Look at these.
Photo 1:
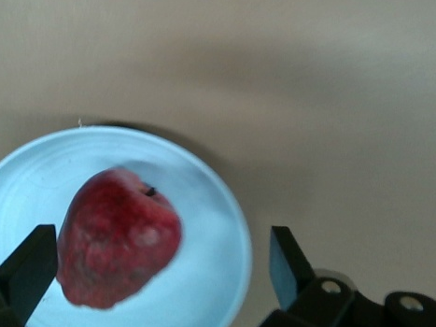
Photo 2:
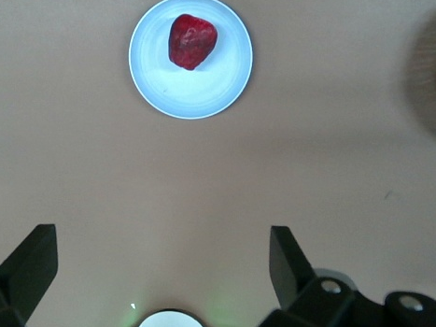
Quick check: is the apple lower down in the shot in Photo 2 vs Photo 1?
No
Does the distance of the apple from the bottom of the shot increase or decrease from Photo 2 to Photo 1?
Decrease
